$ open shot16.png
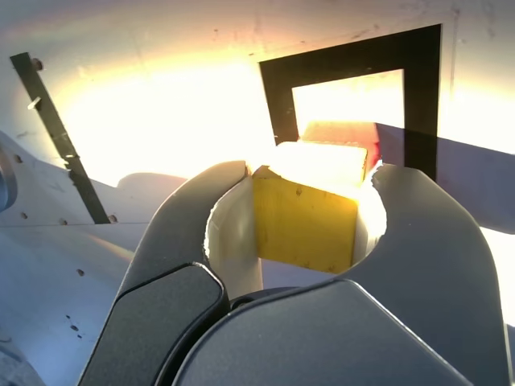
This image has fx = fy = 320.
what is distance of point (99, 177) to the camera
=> Somewhere near 26.7 cm.
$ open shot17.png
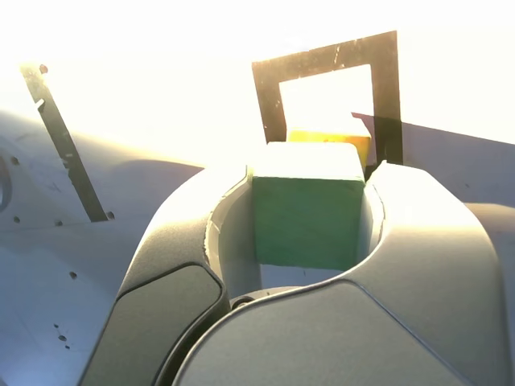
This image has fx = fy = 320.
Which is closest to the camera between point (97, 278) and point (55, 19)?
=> Point (55, 19), it seems.
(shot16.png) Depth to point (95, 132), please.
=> It's 24.6 cm away.
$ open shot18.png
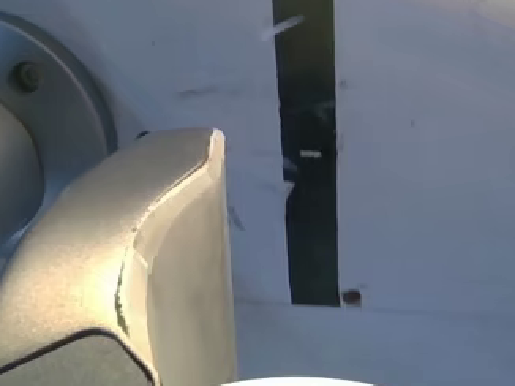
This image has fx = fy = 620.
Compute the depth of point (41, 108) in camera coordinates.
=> Estimated at 22.4 cm.
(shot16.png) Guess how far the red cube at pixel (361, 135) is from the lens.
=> I'd say 18.9 cm.
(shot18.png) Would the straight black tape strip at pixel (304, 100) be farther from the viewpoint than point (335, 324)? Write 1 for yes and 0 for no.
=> 0
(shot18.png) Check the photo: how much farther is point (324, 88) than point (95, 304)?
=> Point (324, 88) is farther by 14.4 cm.
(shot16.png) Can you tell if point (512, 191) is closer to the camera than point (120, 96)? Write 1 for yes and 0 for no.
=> 1
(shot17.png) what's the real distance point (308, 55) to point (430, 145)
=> About 10.6 cm.
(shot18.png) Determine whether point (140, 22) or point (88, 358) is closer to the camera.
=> I'd say point (88, 358).
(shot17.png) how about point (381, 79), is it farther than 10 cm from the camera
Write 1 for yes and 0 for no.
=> 1
